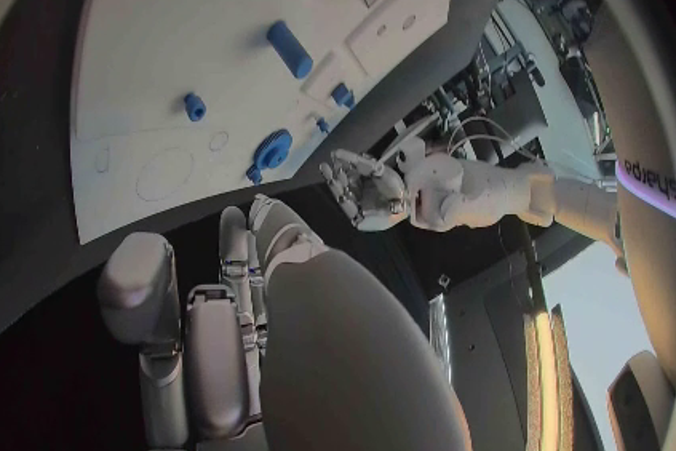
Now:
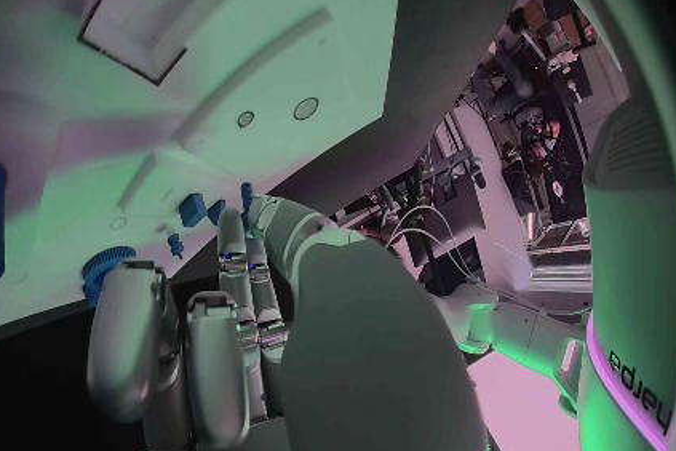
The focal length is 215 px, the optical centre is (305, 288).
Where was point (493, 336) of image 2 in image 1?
[554, 207]
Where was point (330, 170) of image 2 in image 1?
[410, 70]
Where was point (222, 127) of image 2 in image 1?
[370, 35]
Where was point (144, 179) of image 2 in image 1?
[323, 68]
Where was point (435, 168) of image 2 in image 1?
[490, 66]
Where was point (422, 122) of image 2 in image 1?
[473, 24]
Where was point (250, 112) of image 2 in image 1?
[384, 26]
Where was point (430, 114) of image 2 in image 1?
[479, 17]
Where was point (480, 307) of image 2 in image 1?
[539, 179]
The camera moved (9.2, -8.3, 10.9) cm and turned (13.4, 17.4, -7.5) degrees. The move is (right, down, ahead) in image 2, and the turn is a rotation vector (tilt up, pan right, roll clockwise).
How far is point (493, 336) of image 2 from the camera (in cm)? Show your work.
Match in image 1: (554, 207)
Lens distortion: too large to triangulate
Estimated depth ≈ 35.1 cm
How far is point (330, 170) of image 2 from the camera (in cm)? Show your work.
Match in image 1: (410, 70)
Lens distortion: too large to triangulate
Estimated depth ≈ 32.0 cm
